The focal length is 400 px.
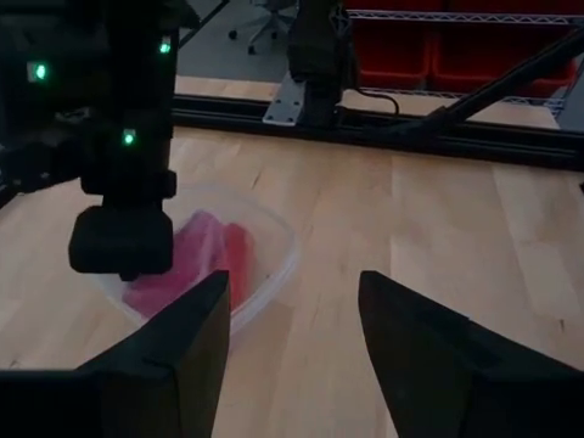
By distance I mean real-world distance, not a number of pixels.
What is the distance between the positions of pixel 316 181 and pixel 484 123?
27.6 centimetres

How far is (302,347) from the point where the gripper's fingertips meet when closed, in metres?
0.250

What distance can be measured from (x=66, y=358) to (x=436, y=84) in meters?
1.802

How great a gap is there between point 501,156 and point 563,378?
0.579 m

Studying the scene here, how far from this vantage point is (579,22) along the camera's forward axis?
65.30 inches

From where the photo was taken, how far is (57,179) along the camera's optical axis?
25.5 cm

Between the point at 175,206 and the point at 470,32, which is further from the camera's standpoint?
the point at 470,32

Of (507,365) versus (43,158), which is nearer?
(507,365)

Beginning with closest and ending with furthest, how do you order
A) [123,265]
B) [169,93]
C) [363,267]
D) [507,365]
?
[507,365] < [123,265] < [169,93] < [363,267]

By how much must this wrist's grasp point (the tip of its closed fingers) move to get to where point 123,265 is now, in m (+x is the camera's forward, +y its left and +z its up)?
(0.120, 0.103, -0.008)

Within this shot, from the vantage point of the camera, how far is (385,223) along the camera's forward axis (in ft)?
1.523

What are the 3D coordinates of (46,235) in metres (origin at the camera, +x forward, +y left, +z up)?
(0.430, 0.283, -0.019)

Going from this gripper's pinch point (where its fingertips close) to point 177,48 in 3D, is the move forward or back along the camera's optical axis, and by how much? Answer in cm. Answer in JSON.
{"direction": "forward", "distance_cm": 14.1}

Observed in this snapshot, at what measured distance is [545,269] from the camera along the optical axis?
42.0 centimetres

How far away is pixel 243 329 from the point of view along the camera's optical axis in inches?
13.91

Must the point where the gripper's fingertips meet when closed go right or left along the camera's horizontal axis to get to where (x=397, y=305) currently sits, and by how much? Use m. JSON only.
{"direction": "right", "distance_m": 0.021}

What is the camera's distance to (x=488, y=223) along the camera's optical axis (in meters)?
0.469

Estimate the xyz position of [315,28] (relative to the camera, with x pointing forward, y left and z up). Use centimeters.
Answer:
(46.8, -2.7, 22.5)

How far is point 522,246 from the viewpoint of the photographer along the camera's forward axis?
442 mm

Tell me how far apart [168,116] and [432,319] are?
0.780 ft

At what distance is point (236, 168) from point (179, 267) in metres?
0.227

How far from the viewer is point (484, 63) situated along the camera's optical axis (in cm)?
181.2

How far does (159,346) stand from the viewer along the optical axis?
2.51 inches

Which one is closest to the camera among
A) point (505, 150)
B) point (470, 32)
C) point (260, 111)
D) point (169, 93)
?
point (169, 93)

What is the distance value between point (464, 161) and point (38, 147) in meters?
0.514

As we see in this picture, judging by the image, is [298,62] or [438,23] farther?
[438,23]

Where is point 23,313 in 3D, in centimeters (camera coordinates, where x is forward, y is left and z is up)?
(35.3, 25.6, -9.0)
